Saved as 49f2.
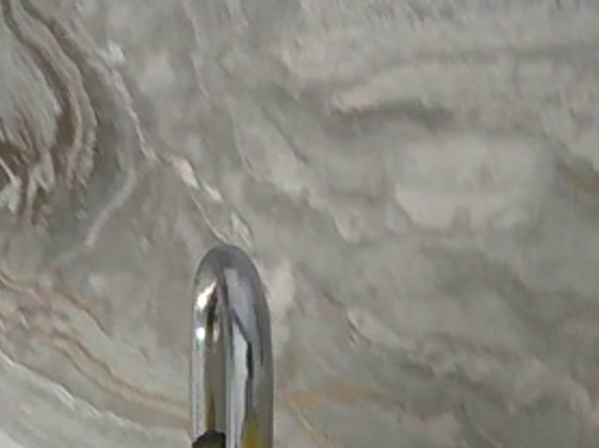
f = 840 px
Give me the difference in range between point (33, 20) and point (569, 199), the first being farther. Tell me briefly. 69 millimetres farther.
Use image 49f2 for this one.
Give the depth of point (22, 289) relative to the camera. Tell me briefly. Its depth is about 184 millimetres.
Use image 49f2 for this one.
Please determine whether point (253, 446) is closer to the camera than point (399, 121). yes
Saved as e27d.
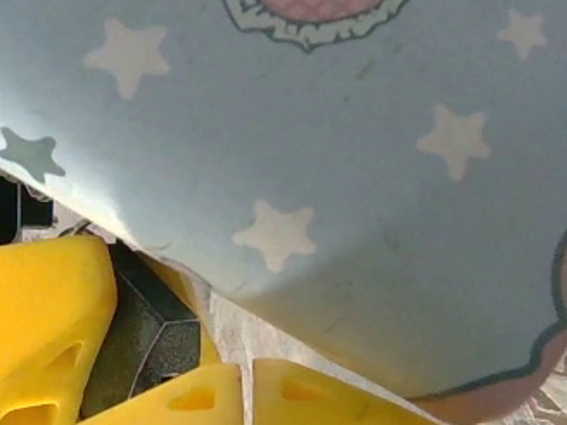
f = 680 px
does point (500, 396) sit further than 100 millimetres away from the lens no
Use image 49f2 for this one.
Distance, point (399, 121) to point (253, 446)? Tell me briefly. Roughly 66 millimetres.
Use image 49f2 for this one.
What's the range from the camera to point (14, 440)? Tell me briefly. Its depth is about 182 millimetres.
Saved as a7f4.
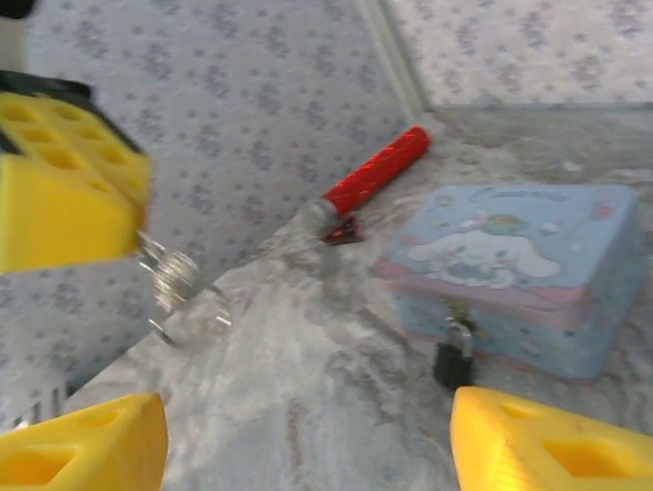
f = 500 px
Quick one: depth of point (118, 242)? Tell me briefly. Point (118, 242) sits about 139 millimetres away.
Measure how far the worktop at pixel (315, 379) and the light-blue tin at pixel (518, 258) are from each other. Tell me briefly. Best guess: 217 millimetres.
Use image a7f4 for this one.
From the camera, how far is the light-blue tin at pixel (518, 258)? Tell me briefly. The depth is 358 millimetres.
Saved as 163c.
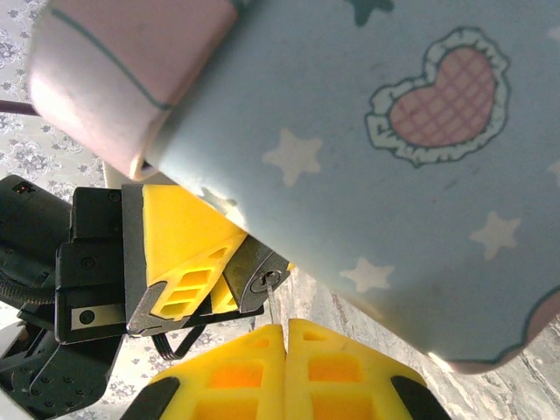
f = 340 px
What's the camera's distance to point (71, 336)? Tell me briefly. About 145 millimetres.
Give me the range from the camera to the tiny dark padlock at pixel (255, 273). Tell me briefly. Somewhere near 116 millimetres.
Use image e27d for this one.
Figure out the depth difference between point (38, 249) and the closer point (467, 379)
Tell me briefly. That's about 49 millimetres.
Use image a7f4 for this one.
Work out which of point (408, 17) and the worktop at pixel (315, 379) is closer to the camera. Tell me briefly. the worktop at pixel (315, 379)
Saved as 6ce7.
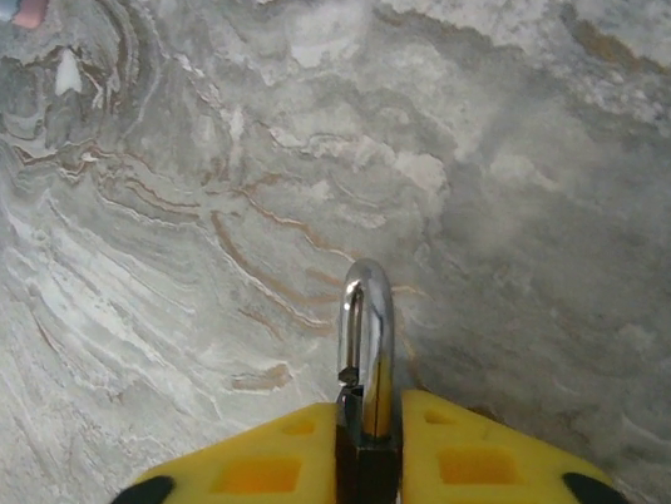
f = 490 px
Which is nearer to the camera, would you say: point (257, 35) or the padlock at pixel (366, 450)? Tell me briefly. The padlock at pixel (366, 450) sits closer.
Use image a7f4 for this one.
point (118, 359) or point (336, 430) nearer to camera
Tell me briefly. Point (336, 430) is nearer the lens.
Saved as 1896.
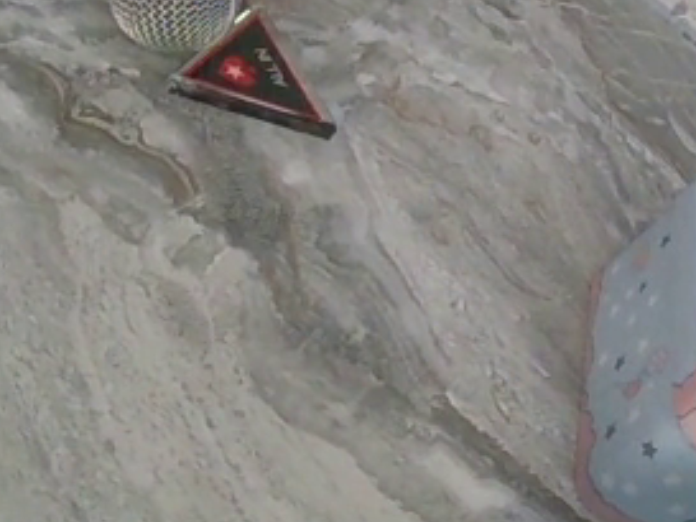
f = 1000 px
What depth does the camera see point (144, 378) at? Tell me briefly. Its depth is about 318 millimetres.
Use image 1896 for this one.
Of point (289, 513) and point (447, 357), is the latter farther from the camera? yes
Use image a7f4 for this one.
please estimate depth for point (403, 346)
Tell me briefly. Roughly 449 millimetres from the viewpoint.
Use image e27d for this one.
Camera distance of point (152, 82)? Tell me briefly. The camera is 62 millimetres from point (152, 82).
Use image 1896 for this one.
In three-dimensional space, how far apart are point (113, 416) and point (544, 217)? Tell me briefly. Close to 226 millimetres.
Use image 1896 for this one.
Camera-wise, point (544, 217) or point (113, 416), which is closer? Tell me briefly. Pretty sure it's point (113, 416).
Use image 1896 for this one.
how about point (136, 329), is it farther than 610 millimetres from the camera no
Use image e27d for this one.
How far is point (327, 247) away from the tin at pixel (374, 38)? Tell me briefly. Just about 21 millimetres.
